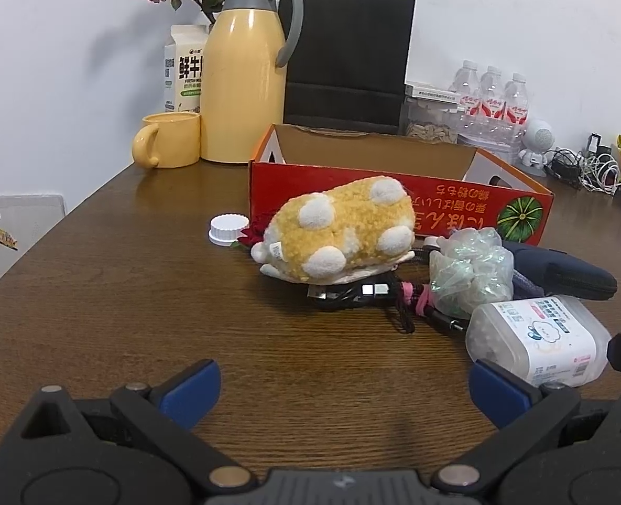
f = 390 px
What's the distance to pixel (361, 221) from the camera position? ~24.2 cm
What's the distance to pixel (583, 57) from the camera position? ~72.0 cm
What's the distance to pixel (606, 223) from the camera position? ~54.5 cm
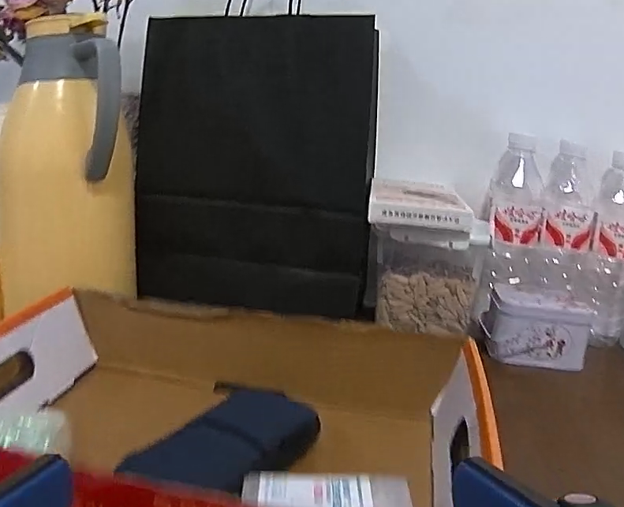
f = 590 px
What's the distance to pixel (472, 174) from the camera position? ~67.0 cm
What's the distance to pixel (241, 229) from the camera position? ~61.2 cm
What's the distance to pixel (387, 269) from the camera position? ~58.7 cm
